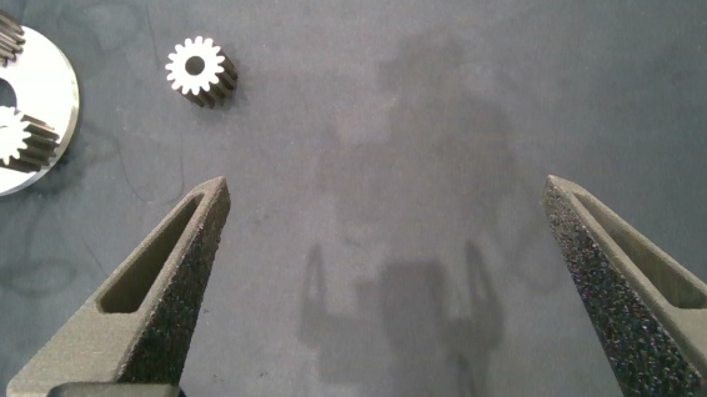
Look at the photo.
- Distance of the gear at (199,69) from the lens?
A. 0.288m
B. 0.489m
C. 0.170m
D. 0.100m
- A
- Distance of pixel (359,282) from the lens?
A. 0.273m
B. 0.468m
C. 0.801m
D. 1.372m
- A
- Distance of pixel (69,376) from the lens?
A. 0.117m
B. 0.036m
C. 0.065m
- C
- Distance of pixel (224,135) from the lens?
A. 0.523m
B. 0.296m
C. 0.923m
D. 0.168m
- B
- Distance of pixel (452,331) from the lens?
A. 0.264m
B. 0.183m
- A
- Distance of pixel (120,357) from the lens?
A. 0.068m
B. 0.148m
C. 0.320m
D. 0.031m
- A
